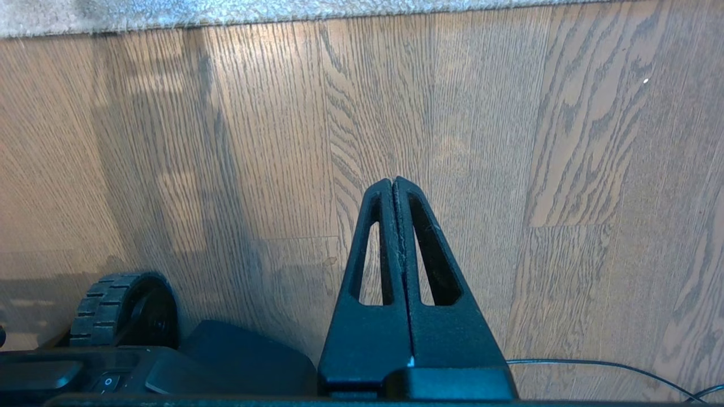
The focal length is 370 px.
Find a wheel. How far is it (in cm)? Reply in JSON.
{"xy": [126, 315], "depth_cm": 43.6}
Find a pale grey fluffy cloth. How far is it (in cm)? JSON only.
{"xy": [31, 17], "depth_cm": 38.0}
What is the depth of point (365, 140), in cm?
44.0
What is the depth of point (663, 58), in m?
0.401
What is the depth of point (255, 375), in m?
0.475
